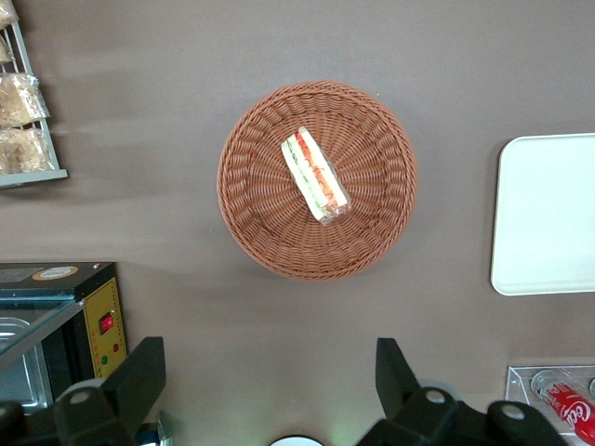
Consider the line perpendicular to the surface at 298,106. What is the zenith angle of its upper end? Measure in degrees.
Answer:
57
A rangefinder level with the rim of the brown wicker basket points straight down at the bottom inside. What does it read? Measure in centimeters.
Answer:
4.8
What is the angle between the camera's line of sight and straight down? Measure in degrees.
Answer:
13
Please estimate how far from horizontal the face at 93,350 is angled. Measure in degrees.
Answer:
88
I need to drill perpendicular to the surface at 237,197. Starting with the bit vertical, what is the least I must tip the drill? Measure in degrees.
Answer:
57
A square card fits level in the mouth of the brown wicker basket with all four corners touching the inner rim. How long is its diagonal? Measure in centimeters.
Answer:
27.4
